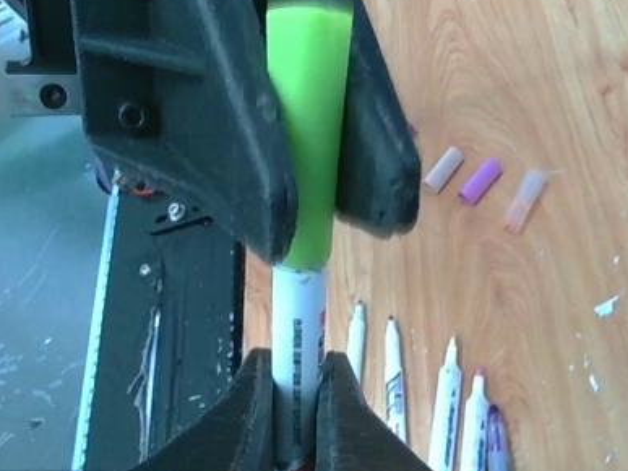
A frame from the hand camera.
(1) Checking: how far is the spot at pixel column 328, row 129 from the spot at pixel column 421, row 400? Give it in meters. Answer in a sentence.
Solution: In the real scene, the spot at pixel column 328, row 129 and the spot at pixel column 421, row 400 are separated by 0.281 m, point to point.
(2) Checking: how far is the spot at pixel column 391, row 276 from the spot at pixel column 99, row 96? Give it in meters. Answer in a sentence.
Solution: In the real scene, the spot at pixel column 391, row 276 and the spot at pixel column 99, row 96 are separated by 0.281 m, point to point.
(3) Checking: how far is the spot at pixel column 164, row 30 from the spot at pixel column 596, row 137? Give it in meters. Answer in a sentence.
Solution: In the real scene, the spot at pixel column 164, row 30 and the spot at pixel column 596, row 137 are separated by 0.324 m, point to point.
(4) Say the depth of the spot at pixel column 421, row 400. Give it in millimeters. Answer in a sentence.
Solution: The distance from the camera to the spot at pixel column 421, row 400 is 351 mm.
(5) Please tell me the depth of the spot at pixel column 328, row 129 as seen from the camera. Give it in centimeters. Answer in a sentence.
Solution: Looking through the camera, the spot at pixel column 328, row 129 is about 9.8 cm away.
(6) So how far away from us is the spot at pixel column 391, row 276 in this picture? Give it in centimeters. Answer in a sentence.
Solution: The estimated depth of the spot at pixel column 391, row 276 from the camera is 39.8 cm.
